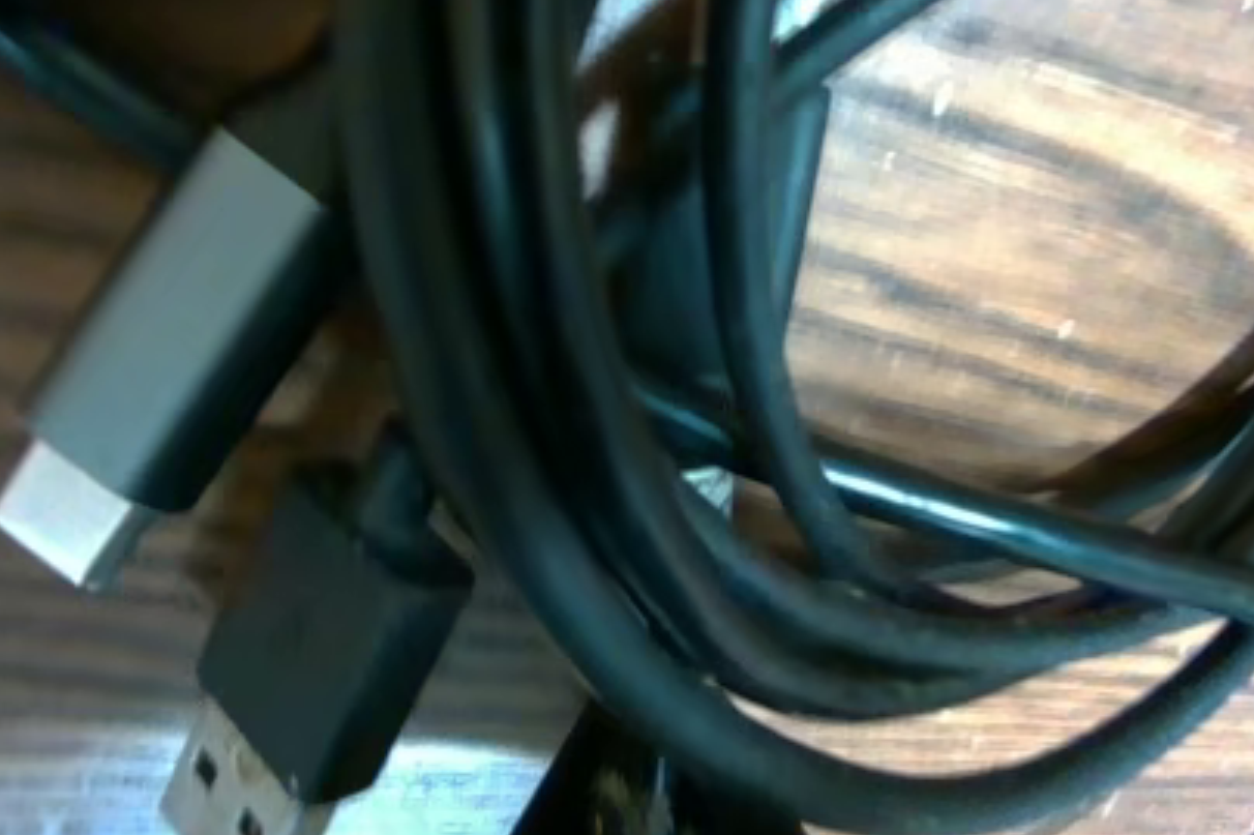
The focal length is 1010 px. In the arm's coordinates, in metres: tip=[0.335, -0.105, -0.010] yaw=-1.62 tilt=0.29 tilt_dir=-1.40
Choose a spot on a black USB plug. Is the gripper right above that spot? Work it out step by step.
Black USB plug: at (330, 634)
Where the gripper would land: (655, 713)
Gap right in the picture ≈ -0.027 m
Gap up in the picture ≈ 0.025 m
Picture right, in the arm's axes = (cos(yaw), sin(yaw)) = (cos(-1.62), sin(-1.62)) = (-0.049, -0.999)
Picture up, in the arm's axes = (-sin(yaw), cos(yaw)) = (0.999, -0.049)
Move = gap right × picture right + gap up × picture up = -0.027 × (-0.049, -0.999) + 0.025 × (0.999, -0.049) = (0.026, 0.026) m
Goal = tip + move = (0.335, -0.105) + (0.026, 0.026) = (0.361, -0.079) m
Length of the move = √(0.026² + 0.026²) = 0.037 m
Lined up (within 0.02 m)? 0.037 ≥ 0.02, so no
